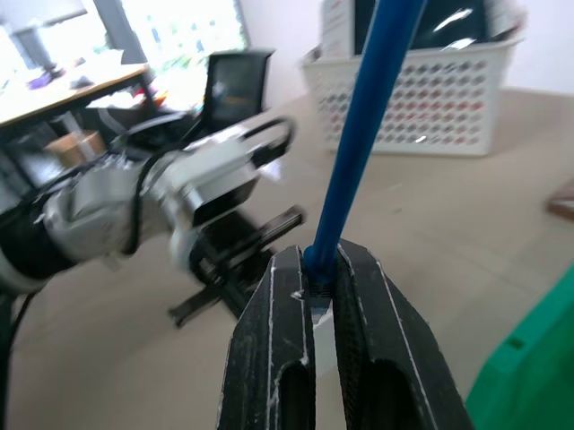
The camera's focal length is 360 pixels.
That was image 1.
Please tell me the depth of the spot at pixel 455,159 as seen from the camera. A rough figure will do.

Estimated at 44 centimetres.

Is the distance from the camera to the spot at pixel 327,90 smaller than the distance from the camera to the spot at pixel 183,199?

No.

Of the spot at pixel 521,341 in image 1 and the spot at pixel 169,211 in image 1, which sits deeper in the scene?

the spot at pixel 169,211 in image 1

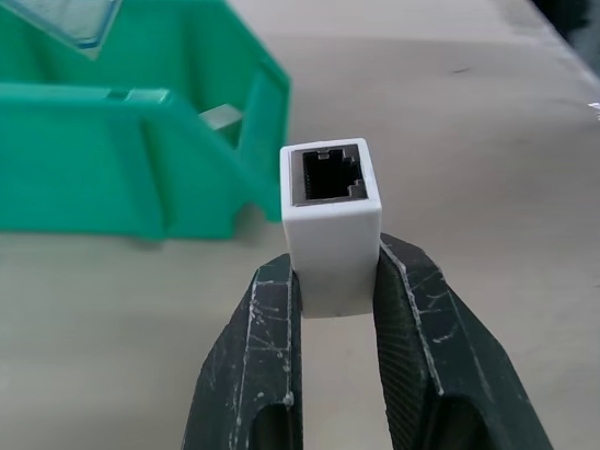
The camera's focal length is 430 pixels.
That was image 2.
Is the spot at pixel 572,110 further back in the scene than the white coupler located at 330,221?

Yes.

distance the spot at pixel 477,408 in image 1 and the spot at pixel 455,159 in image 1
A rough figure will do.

It comes to 34 centimetres.

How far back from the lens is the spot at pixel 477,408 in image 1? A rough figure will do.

Estimated at 17 centimetres.

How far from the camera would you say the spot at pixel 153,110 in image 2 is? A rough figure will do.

Estimated at 14 centimetres.

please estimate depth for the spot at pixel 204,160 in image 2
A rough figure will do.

I'd say 16 centimetres.

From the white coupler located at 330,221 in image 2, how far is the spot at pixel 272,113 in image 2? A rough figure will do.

It's about 16 centimetres.

